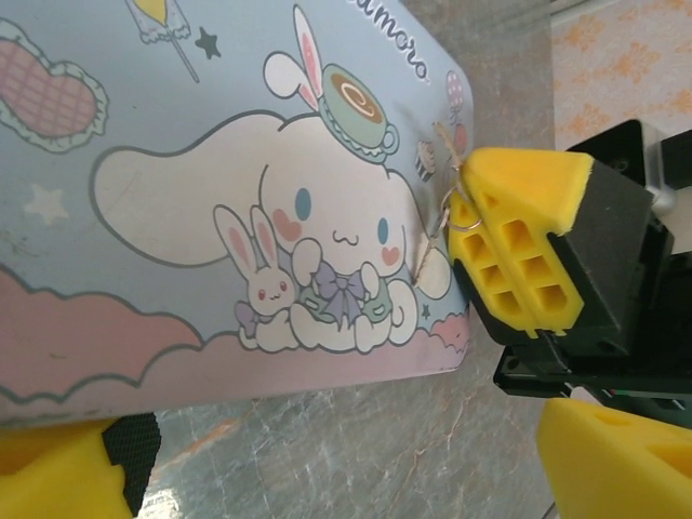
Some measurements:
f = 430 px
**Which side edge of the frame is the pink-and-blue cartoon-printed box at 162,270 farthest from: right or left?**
right

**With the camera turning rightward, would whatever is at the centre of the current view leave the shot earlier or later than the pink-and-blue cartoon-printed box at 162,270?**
later

